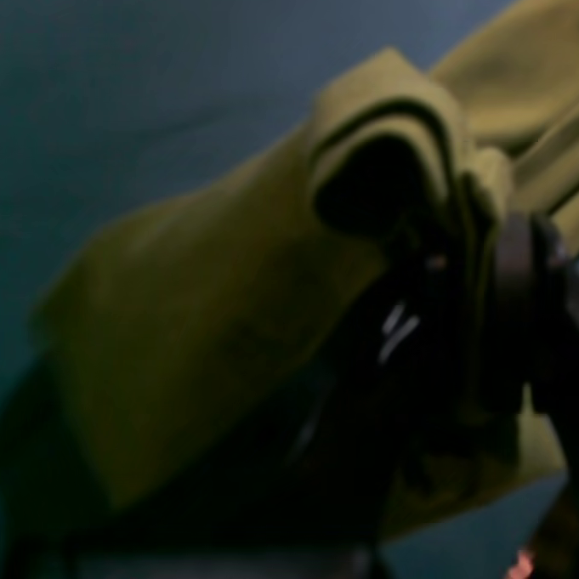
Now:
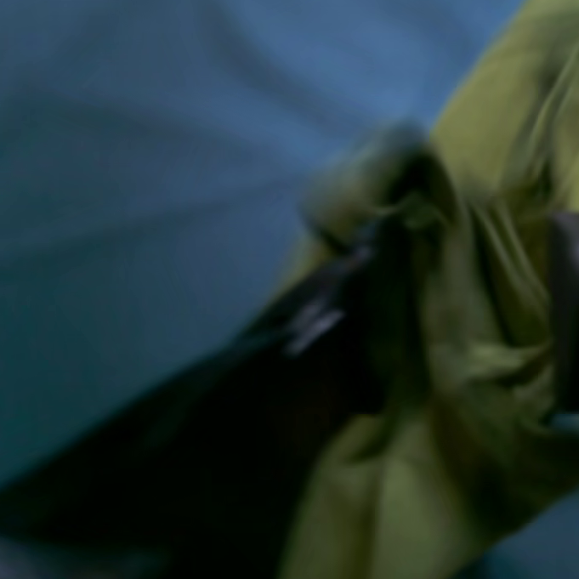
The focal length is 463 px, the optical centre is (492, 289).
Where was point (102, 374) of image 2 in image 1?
[212, 51]
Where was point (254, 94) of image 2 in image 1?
out of view
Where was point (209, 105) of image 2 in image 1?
out of view
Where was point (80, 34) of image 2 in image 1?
out of view
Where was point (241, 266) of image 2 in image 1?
[370, 12]
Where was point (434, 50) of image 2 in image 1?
out of view
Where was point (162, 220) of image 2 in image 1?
out of view
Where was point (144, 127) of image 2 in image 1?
out of view
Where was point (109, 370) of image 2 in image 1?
[220, 49]
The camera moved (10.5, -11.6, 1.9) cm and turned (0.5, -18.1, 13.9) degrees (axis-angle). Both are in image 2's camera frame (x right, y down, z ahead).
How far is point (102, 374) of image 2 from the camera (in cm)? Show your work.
In image 1: (212, 51)
Lens distortion: small
Without the rotation = (212, 51) rotated by (-0.5, 18.1, -13.9) degrees = (345, 135)
Parallax in x = 345 - 102 = 243 px
Pixels from centre = 345 - 492 = -147 px
Depth = (focal length × move right - pixels from centre × move ahead) / parallax = (463 × 10.5 - (-147) × 1.9) / 243 = (4861.5 - (-279.3)) / 243 = 5140.8 / 243 = 21.2 cm
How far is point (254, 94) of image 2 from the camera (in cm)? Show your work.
In image 1: out of view, so can't triangulate
Depth by eye ≈ 25.1 cm
